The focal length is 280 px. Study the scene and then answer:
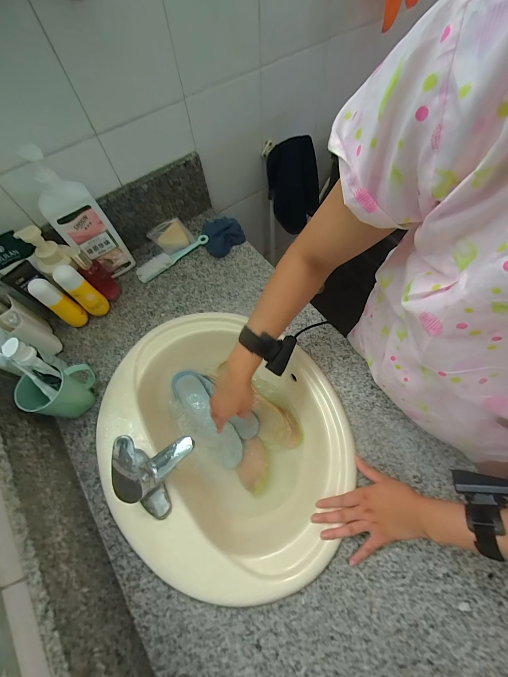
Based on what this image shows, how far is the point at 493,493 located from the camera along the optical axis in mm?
363

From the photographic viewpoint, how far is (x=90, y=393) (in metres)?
0.579

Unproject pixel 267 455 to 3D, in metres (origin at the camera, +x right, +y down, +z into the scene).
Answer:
(0.030, 0.254, 0.605)

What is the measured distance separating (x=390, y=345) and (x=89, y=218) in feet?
2.002

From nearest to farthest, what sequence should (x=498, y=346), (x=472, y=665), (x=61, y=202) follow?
(x=498, y=346)
(x=472, y=665)
(x=61, y=202)

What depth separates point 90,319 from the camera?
658 mm

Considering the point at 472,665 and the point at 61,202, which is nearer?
the point at 472,665

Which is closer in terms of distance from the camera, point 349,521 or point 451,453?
point 349,521

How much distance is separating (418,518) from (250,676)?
32.5 cm

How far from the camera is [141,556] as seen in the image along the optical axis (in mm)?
461

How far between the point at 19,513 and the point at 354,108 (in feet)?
1.956

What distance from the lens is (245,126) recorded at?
2.540 ft

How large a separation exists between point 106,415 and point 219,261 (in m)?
0.434

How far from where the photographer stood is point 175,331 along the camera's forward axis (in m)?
0.630

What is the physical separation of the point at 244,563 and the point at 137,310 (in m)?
0.546

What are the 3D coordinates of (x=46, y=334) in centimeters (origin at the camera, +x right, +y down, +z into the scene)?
(-45.3, -0.9, 61.2)

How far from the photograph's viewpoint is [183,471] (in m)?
0.527

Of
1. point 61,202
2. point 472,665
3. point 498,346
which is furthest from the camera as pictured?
point 61,202

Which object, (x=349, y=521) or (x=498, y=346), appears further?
(x=349, y=521)

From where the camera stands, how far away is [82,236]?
586 mm

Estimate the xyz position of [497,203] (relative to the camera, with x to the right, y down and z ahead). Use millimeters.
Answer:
(160, -89, 184)

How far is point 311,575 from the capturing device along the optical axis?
17.05 inches

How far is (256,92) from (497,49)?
2.353 feet
